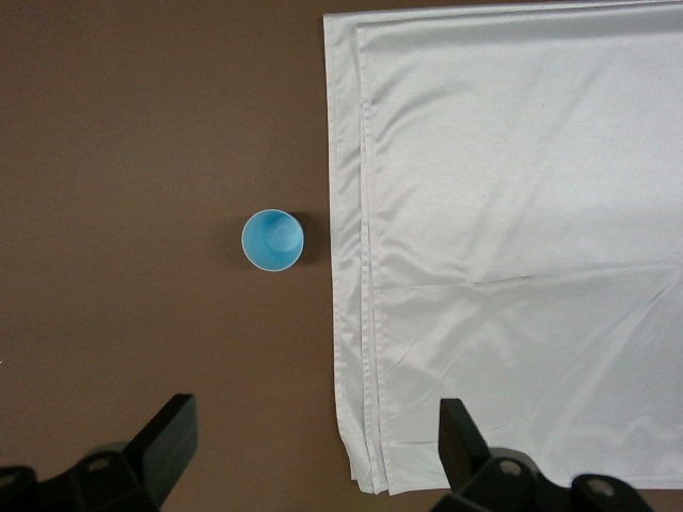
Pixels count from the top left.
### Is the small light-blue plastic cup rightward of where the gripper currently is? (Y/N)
N

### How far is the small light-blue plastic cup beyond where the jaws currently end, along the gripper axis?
around 432 mm

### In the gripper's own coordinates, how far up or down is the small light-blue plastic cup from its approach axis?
up by 61 mm

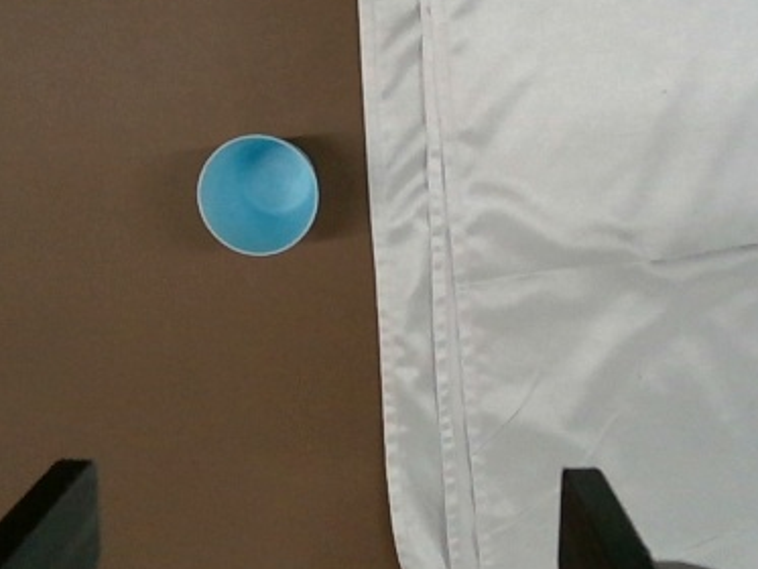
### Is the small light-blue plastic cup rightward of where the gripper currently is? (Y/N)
N

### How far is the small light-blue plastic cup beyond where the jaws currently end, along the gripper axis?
around 418 mm

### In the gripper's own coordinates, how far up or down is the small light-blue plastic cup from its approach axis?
up by 39 mm

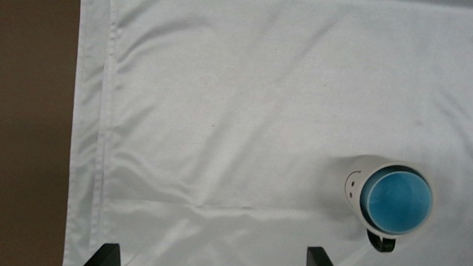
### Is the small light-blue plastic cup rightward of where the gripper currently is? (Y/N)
Y

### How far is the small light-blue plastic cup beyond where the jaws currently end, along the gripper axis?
around 209 mm

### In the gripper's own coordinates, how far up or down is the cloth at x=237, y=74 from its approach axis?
up by 132 mm

